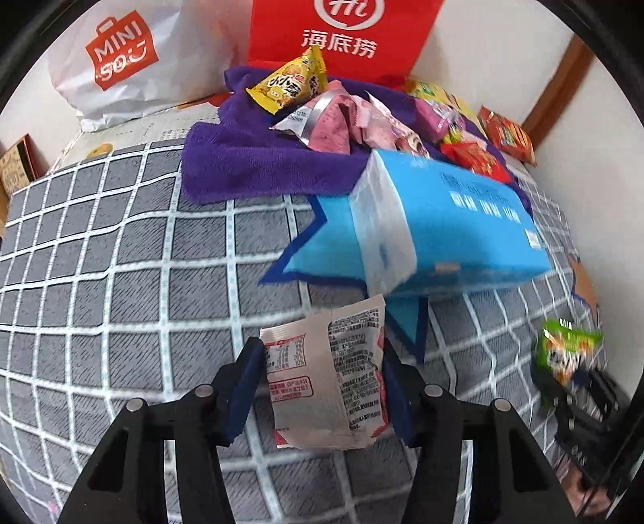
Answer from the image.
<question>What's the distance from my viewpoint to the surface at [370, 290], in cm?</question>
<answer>15.3 centimeters</answer>
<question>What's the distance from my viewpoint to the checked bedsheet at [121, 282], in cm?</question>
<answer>12.3 centimeters</answer>
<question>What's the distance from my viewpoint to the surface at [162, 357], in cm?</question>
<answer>11.3 centimeters</answer>
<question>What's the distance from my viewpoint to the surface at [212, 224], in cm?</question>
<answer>15.5 centimeters</answer>
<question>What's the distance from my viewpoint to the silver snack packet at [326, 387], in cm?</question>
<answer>9.6 centimeters</answer>
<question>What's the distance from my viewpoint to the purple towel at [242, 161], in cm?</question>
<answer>14.1 centimeters</answer>
